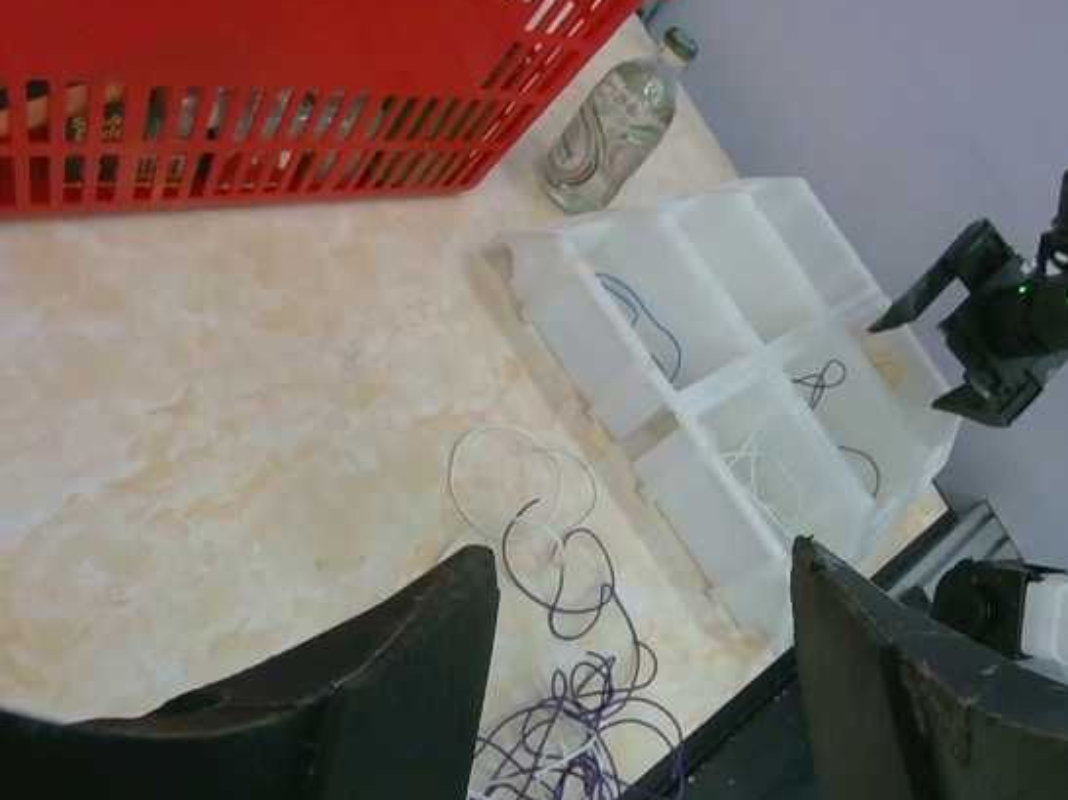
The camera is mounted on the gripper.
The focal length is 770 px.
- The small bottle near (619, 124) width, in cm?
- That'd be about 6.2 cm.
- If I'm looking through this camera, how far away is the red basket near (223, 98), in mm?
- Depth: 381 mm.
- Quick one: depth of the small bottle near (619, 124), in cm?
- 57.9 cm from the camera.
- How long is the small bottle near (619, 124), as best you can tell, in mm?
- I make the small bottle near (619, 124) about 167 mm.
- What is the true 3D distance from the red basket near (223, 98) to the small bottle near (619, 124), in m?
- Somewhere around 0.287 m.
